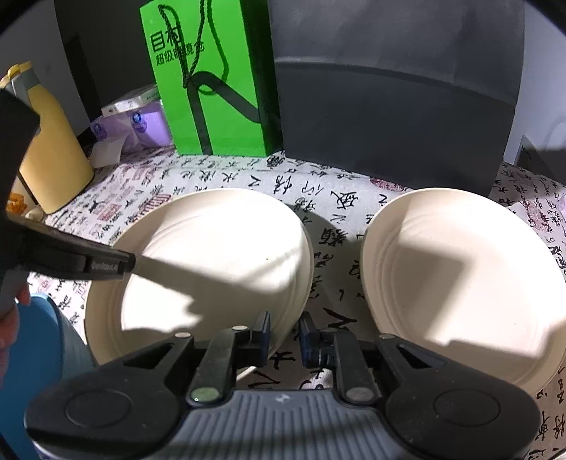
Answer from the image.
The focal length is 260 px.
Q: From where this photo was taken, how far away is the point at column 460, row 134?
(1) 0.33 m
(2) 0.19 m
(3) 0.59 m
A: (2) 0.19 m
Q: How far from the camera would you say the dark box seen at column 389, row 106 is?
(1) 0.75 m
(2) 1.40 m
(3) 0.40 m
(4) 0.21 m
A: (4) 0.21 m
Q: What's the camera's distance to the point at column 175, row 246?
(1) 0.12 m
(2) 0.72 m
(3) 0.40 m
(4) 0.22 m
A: (4) 0.22 m
